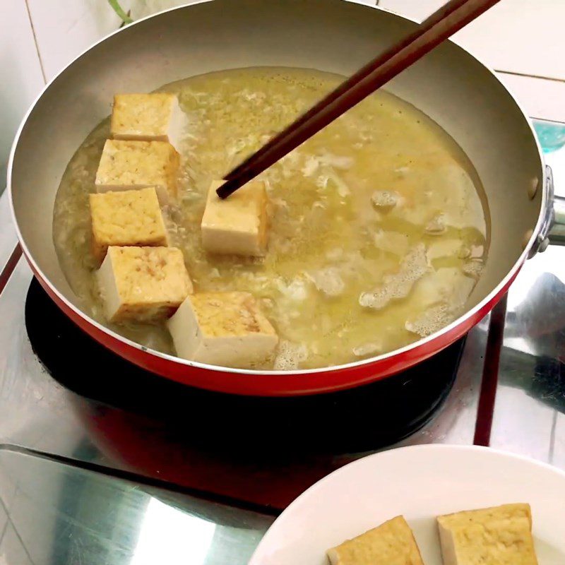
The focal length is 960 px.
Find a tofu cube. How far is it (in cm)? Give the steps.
Location: (222, 329)
Opposite edges: (168, 322), (277, 337)
Apparent size = sqrt((277 - 168)^2 + (337 - 322)^2) = 110 px
Physical size ≈ 5.3 cm
Distance from the camera = focal length * physical size / apparent size = 960 * 5.3 / 110 = 46.3 cm
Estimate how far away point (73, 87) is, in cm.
56.9
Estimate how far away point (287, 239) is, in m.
0.53
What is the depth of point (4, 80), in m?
0.56
